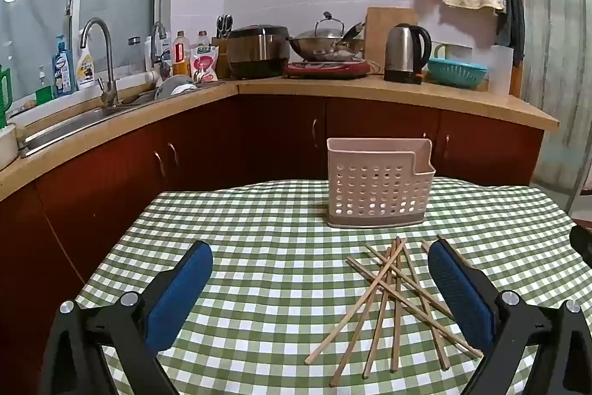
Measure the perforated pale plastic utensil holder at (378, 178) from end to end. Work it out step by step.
Physical size ≈ 15.7 cm
Edges: (381, 138), (381, 226)
Size in the image = 226 − 138 = 88 px
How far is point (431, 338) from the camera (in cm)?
24.4
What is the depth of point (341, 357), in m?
0.235
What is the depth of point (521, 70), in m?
0.915
